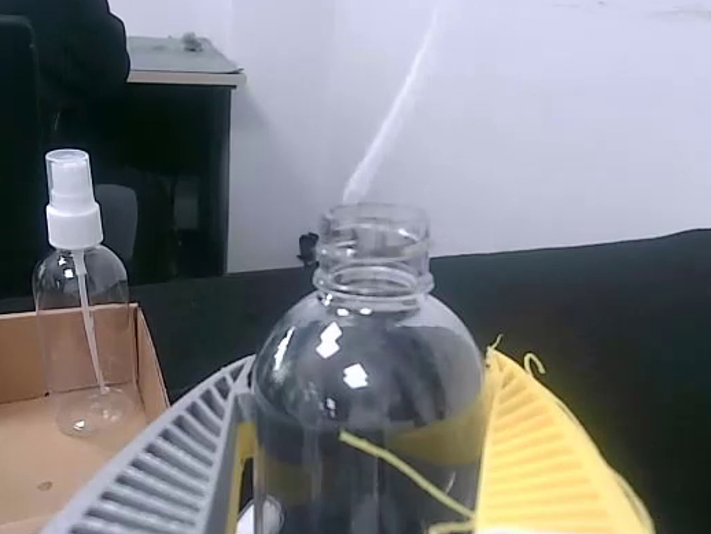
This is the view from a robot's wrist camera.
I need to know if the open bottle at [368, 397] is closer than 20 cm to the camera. yes
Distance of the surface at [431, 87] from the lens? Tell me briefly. 122.5 cm or so.
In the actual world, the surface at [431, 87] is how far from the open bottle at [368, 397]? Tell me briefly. Around 119.3 cm, point to point.
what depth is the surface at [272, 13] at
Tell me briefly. Roughly 163.6 cm.
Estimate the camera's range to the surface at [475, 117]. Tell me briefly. That's 111.0 cm.
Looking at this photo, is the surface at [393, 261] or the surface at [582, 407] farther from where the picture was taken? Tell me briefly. The surface at [582, 407].
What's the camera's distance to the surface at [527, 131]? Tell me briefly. It's roughly 99.4 cm from the lens.
